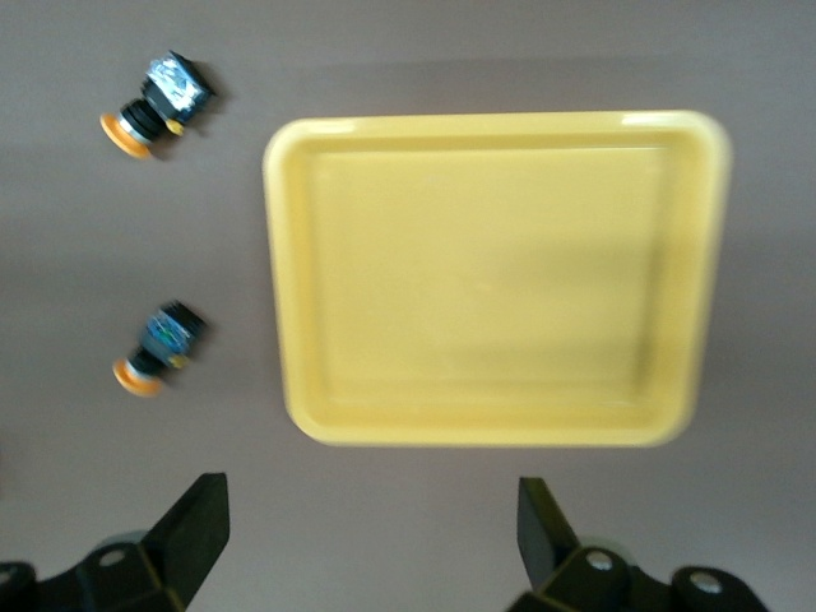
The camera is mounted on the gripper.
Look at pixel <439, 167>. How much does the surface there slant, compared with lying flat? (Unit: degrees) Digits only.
2
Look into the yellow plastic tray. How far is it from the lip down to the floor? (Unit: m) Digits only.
0.028
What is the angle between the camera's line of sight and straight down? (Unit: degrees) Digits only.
16
